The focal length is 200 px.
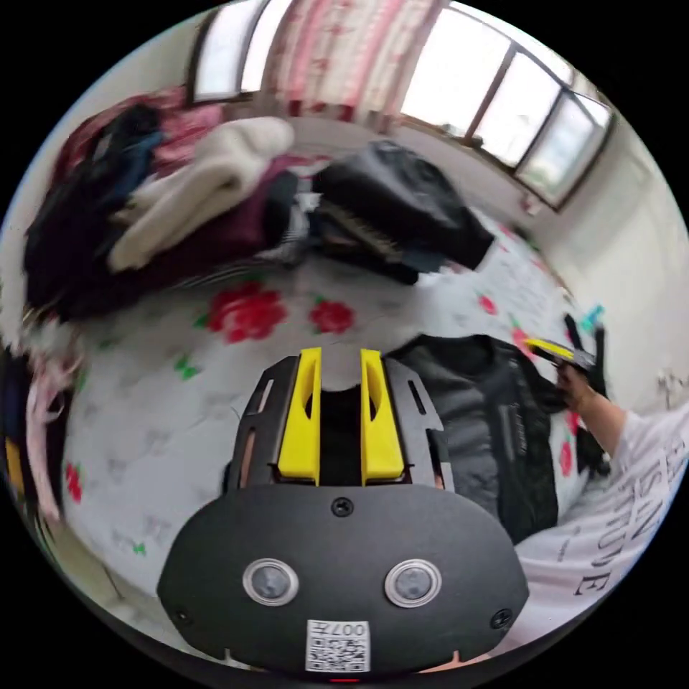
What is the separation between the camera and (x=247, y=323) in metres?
0.282

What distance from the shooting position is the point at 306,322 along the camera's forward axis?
30.5cm

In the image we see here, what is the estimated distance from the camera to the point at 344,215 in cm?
22.8

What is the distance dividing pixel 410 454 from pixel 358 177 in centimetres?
27.2

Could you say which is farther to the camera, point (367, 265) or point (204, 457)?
point (367, 265)

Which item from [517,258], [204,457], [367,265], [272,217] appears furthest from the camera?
[517,258]

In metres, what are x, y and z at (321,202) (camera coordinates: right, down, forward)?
(-0.032, -0.193, 0.223)

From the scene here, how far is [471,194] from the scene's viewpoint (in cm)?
101.3

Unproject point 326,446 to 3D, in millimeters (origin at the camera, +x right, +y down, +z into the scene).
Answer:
(-25, 118, 230)

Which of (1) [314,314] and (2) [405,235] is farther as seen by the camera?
(1) [314,314]

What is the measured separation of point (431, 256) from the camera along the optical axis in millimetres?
273

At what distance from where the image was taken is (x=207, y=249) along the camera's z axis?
0.201 meters

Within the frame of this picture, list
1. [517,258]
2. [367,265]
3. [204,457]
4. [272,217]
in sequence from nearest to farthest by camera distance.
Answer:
[204,457] → [272,217] → [367,265] → [517,258]

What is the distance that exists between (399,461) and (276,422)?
49 millimetres

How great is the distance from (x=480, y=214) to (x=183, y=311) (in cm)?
149.0

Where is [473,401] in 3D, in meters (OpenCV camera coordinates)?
(0.211, 0.085, 0.290)

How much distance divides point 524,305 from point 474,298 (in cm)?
31.1

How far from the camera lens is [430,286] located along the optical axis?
1.367 ft

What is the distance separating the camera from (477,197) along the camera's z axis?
102.1cm

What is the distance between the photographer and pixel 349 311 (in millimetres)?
333

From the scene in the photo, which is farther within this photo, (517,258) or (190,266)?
(517,258)

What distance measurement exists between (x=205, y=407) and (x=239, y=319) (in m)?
0.138

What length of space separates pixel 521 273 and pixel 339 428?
102.3cm
